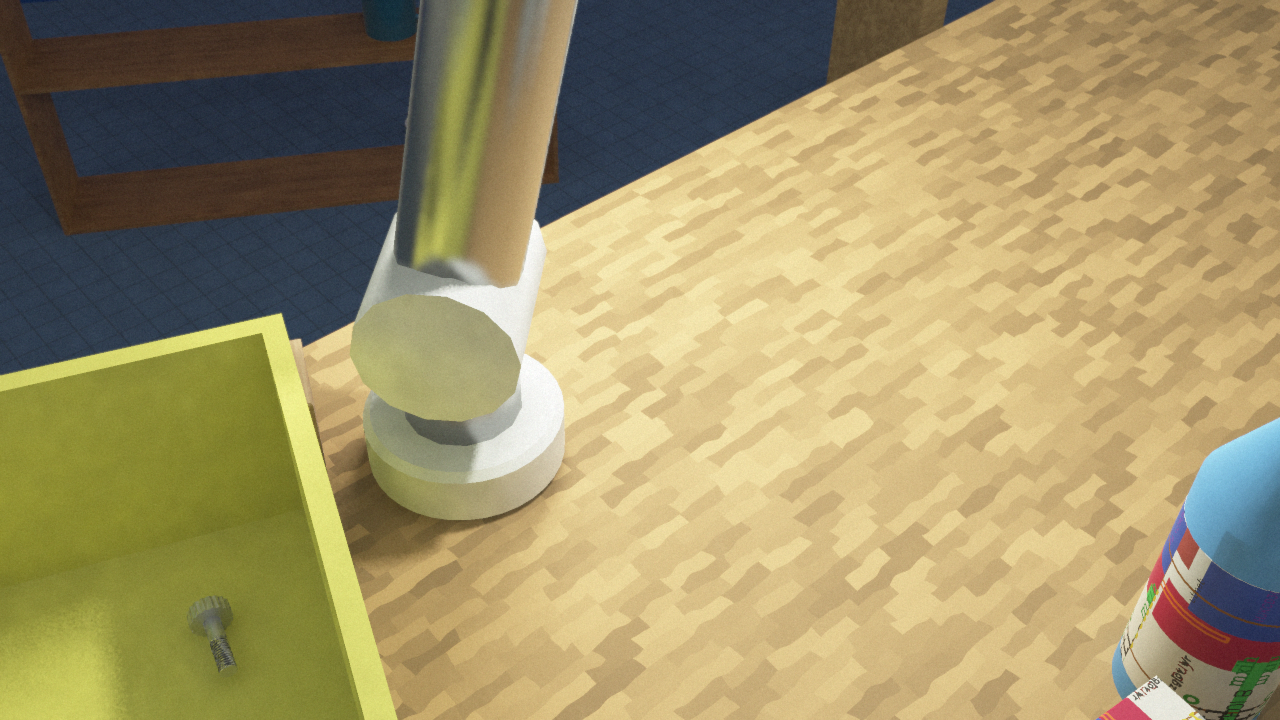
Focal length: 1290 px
- deeper of the bolt at pixel (214, 626) and the surface at (564, 427): surface at (564, 427)
- viewer distance to the surface at (502, 480) (inches): 24.6
- the surface at (322, 9) camera range (inches): 113.6
